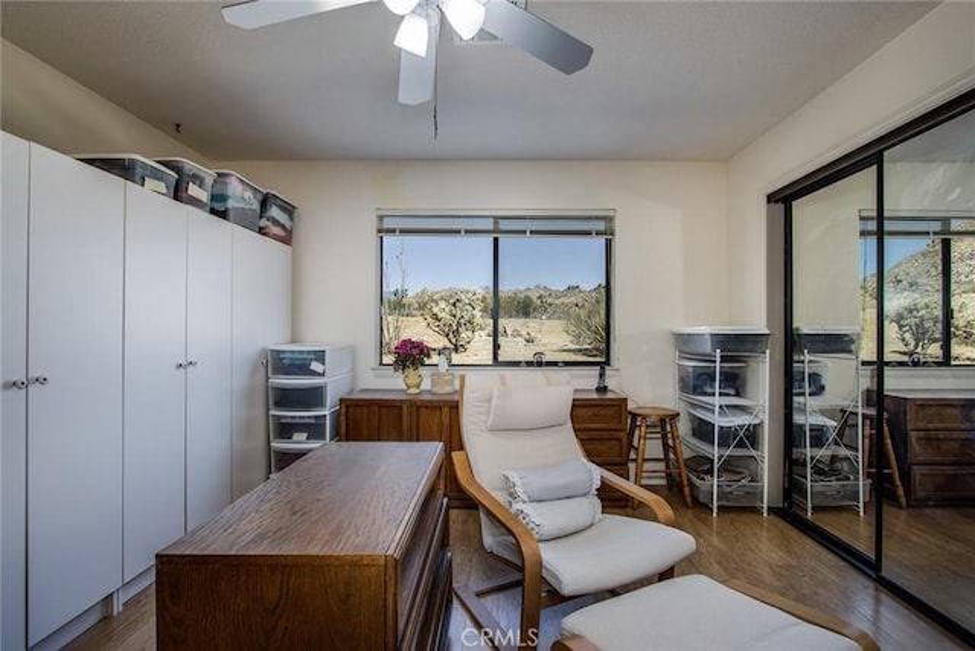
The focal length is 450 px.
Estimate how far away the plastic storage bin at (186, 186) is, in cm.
251.8
